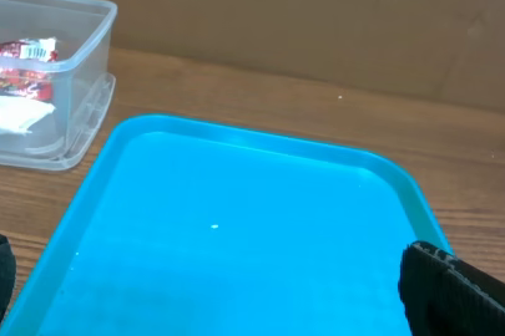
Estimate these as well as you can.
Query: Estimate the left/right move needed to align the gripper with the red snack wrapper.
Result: 0.156 metres to the left
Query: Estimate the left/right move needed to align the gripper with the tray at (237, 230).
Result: 0.022 metres to the right
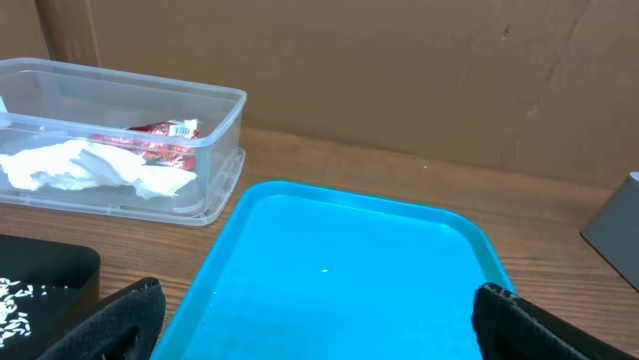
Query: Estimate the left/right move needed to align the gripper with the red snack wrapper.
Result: 0.147 metres to the left
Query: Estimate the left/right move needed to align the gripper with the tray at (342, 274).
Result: 0.022 metres to the right
